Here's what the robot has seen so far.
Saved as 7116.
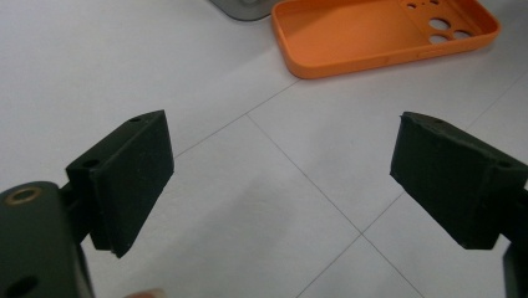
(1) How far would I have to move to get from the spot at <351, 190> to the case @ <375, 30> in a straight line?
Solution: about 134 mm
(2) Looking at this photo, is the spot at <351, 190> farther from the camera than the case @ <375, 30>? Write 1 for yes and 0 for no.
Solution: 0
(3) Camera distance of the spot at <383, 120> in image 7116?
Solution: about 166 mm
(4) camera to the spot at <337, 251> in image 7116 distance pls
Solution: about 127 mm
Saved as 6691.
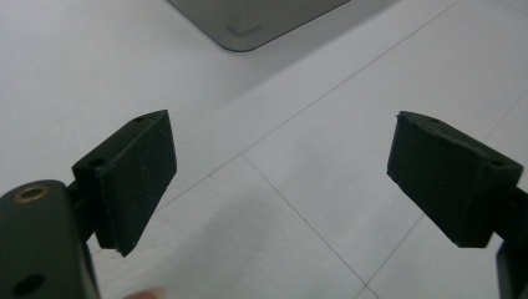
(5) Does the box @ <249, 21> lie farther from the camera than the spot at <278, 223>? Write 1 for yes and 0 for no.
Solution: 1
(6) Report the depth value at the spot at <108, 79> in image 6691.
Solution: about 186 mm
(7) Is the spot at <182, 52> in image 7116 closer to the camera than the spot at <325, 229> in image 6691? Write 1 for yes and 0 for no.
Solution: 0
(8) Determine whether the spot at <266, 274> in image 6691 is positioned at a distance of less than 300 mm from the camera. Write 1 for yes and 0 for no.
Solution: 1
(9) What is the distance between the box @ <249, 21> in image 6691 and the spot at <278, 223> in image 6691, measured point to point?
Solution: about 169 mm
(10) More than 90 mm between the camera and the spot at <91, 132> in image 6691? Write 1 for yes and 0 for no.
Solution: 1
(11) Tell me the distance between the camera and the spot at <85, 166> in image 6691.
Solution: about 63 mm
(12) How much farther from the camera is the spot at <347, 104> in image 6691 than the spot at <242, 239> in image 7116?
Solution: 57 mm
